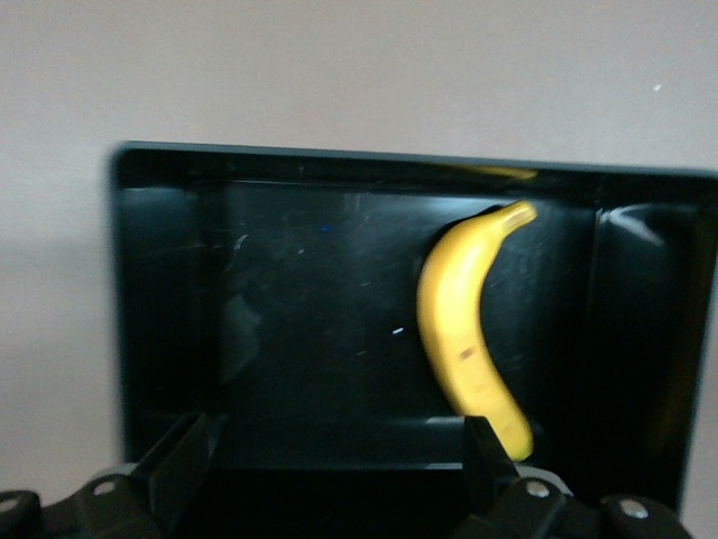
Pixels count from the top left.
[request] Of the two, the tray at <338, 157> and the point at <392, 235>, which is closest to the camera?
[reply] The tray at <338, 157>
[request] In this picture, how far from the camera is the point at <265, 355>? Answer in centimeters.
[reply] Approximately 32.5 centimeters
[request] How far does the camera sit from the banana at <466, 326>? Answer in centimeters.
[reply] Approximately 29.2 centimeters
[request] From the viewpoint of this shot, is the point at <120, 135> under 55 centimeters away? (yes/no)
[reply] Yes
[request] Can you tell me which is farther away, the point at <655, 317> or the point at <451, 481>?
[reply] The point at <451, 481>
